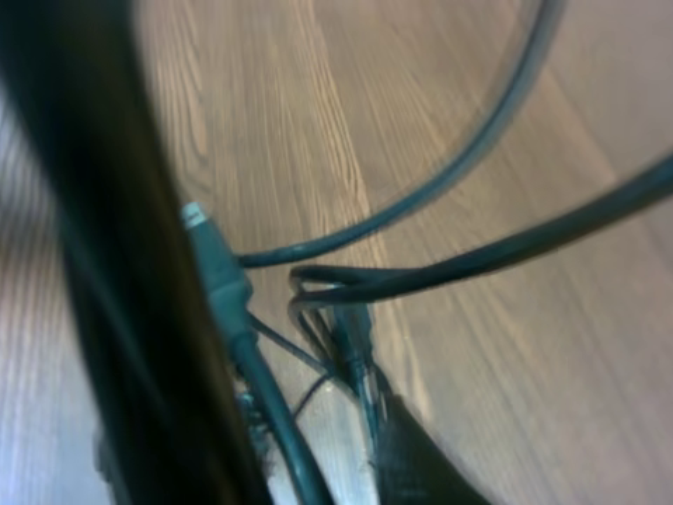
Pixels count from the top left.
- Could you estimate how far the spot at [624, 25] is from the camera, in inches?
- 24.0 inches
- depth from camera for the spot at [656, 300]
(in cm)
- 51.8 centimetres
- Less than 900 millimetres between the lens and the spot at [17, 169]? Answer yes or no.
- yes
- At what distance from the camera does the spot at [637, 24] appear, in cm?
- 59.2 centimetres
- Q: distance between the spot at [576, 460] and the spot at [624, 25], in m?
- 0.559 metres
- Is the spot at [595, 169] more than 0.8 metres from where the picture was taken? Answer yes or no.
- no
